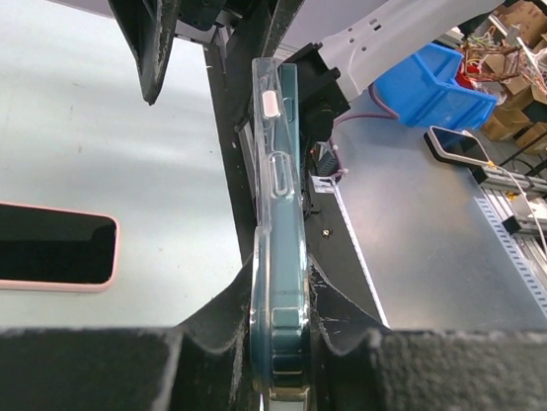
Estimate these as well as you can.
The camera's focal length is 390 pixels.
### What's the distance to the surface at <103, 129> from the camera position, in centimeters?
44.7 centimeters

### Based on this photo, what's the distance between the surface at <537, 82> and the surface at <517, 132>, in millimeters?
448 millimeters

